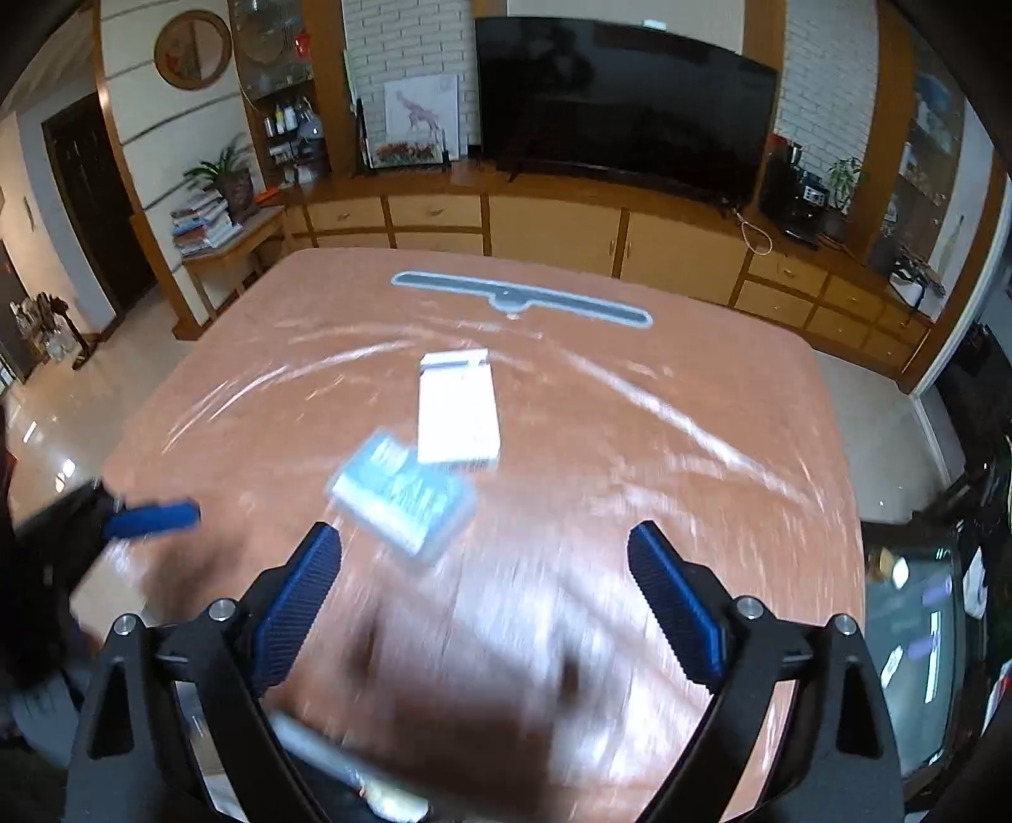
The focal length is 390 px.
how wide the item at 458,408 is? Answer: 54 mm
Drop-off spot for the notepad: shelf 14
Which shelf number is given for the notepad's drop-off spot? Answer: The notepad's drop-off spot is shelf 14.
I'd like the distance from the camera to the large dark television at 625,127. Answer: Approximately 1134 mm.
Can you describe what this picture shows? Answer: A gripper with two fingers is held over a covered table with a few flat items on it, in a room with a television and wooden cabinets along the far wall.
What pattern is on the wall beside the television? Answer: The wall beside the television has a pale brick pattern.
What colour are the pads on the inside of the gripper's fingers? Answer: The pads on the gripper's fingers are blue.
